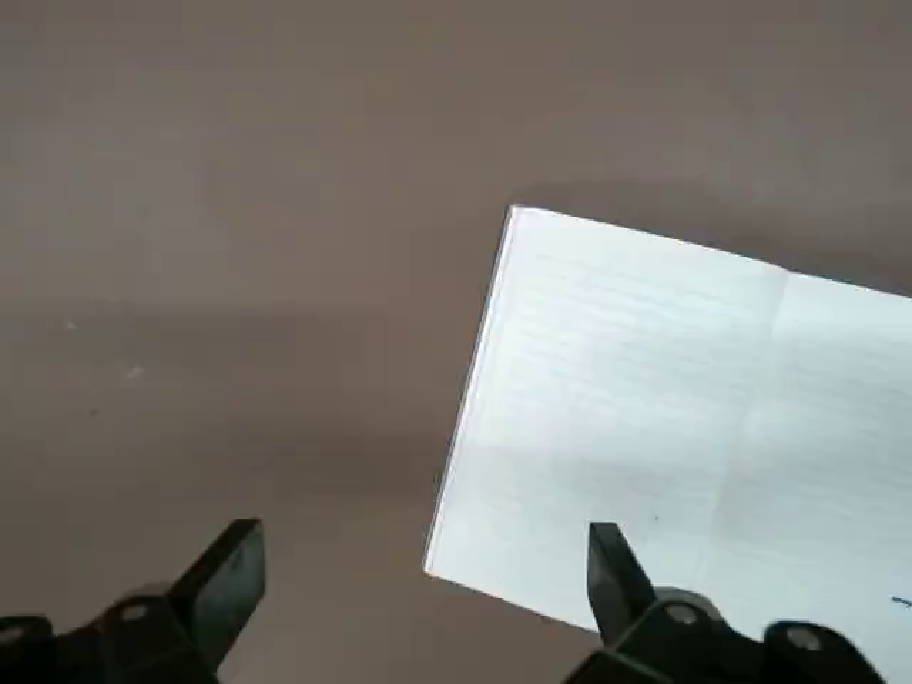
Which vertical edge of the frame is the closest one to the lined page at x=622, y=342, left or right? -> Right
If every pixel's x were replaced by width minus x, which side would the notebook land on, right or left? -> Left
